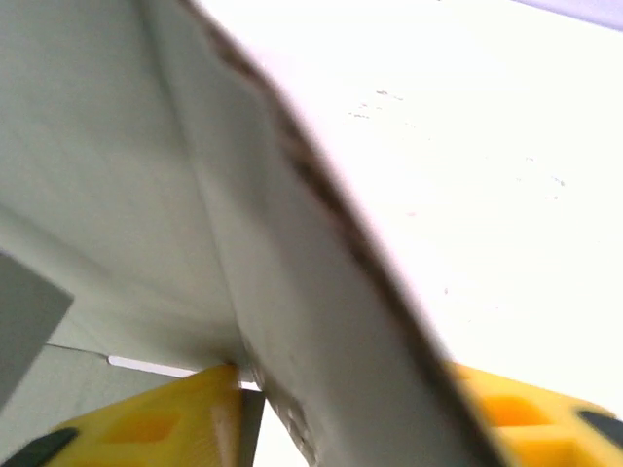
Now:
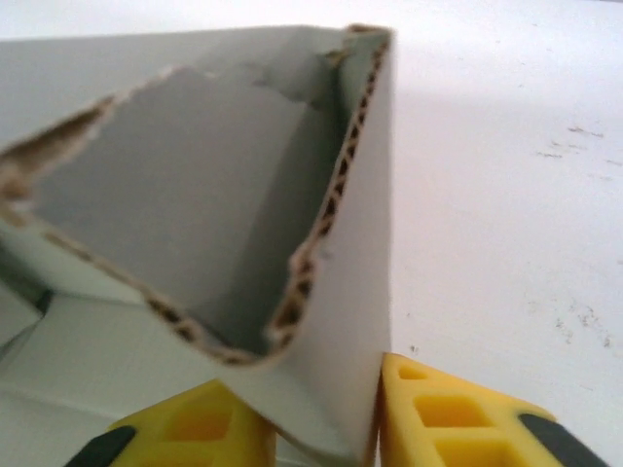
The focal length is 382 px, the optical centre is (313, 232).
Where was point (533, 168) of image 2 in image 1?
[344, 128]
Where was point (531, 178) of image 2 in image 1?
[341, 137]
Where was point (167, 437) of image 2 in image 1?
on the gripper
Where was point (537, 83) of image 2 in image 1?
[353, 45]
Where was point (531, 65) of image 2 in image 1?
[348, 27]
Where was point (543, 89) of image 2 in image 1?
[358, 52]
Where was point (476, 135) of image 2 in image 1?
[295, 93]
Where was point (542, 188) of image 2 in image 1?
[351, 147]
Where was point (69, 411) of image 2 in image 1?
out of view
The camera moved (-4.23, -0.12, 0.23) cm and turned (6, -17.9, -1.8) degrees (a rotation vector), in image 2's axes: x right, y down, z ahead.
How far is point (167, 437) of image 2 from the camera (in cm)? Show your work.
In image 1: it moves with the camera, so can't triangulate
Depth by eye ≈ 6.5 cm
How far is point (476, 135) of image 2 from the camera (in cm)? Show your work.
In image 1: (295, 93)
Lens distortion: small
Without the rotation = (295, 93) rotated by (-6, 17.9, 1.8) degrees = (419, 134)
Shift in x = 419 - 476 = -57 px
Pixels from centre = 419 - 313 = 106 px
Depth = (focal length × move right - pixels from centre × move ahead) / shift = (382 × (-4.23) - 106 × 0.23) / (-57) = (-1615.86 - 24.38) / (-57) = -1640.24 / (-57) = 28.8 cm
